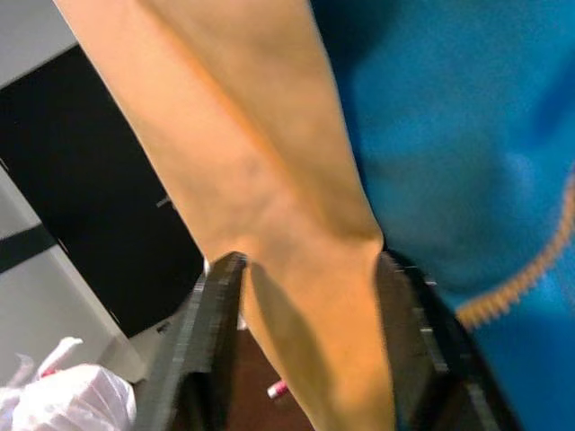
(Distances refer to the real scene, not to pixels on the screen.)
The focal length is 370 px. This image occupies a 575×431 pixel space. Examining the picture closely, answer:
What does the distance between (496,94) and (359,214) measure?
0.044 m

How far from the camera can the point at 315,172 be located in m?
0.097

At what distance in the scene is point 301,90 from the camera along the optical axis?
85 millimetres

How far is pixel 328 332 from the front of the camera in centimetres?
11.4

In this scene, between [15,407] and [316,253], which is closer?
[316,253]

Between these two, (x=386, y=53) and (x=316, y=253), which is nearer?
(x=386, y=53)

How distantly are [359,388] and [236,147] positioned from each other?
0.081 metres

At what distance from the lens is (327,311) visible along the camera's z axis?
0.112 meters

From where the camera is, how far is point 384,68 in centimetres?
7.8

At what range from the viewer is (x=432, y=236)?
9.4cm

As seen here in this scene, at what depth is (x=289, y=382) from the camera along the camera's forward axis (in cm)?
12.2

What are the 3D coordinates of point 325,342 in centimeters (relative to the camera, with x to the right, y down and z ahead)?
(1.2, 4.1, 11.5)

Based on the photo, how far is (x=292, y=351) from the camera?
11.9 cm

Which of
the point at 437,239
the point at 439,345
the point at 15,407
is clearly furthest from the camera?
the point at 15,407

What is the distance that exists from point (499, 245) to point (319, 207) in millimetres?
47

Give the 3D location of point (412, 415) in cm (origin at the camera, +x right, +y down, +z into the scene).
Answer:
(2.6, 4.2, 7.5)

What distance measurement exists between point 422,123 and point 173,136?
72 mm

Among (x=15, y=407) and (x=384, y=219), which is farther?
(x=15, y=407)

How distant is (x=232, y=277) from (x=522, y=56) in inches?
3.01

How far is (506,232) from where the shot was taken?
0.280 ft

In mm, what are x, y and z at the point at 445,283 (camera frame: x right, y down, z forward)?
(43, 19, 99)

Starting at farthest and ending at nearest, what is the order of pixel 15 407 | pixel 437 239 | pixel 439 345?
pixel 15 407, pixel 437 239, pixel 439 345
